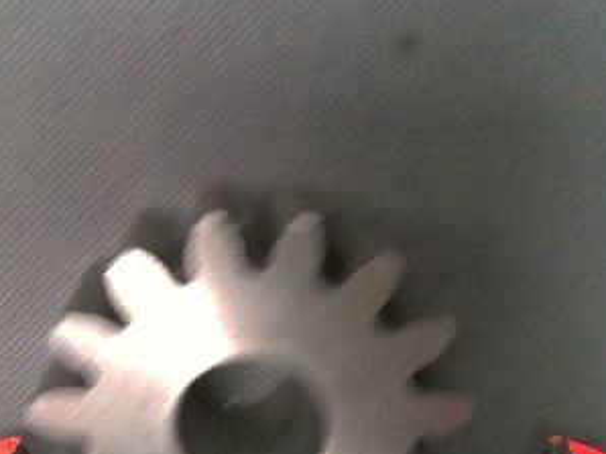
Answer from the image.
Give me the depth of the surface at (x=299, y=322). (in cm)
7.6 centimeters.
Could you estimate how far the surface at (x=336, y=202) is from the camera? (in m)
0.096 meters.
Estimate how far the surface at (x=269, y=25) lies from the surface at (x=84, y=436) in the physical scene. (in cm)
5.0 centimeters.
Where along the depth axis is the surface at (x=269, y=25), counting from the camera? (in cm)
9.2 centimeters.
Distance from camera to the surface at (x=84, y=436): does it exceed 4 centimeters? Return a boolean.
True
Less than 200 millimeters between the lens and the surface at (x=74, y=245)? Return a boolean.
True
